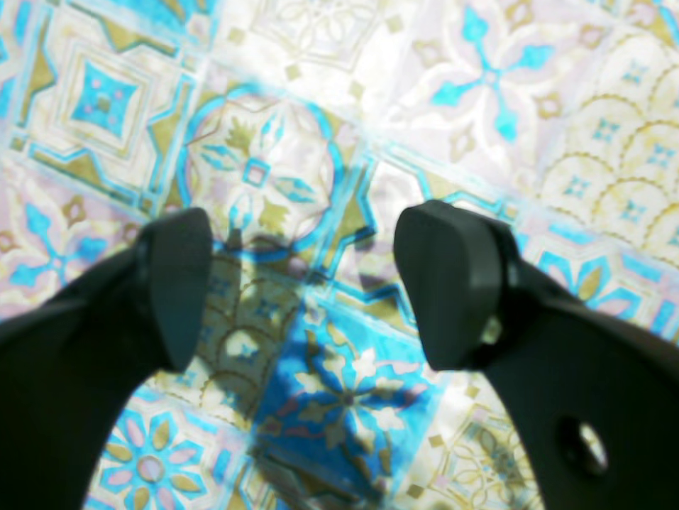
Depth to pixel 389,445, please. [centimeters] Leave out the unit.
21.4
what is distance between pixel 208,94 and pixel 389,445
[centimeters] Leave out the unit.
20.9
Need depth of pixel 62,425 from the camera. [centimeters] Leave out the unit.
6.3
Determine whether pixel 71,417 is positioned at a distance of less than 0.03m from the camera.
nope
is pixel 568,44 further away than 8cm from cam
yep
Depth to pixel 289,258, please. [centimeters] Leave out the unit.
20.1
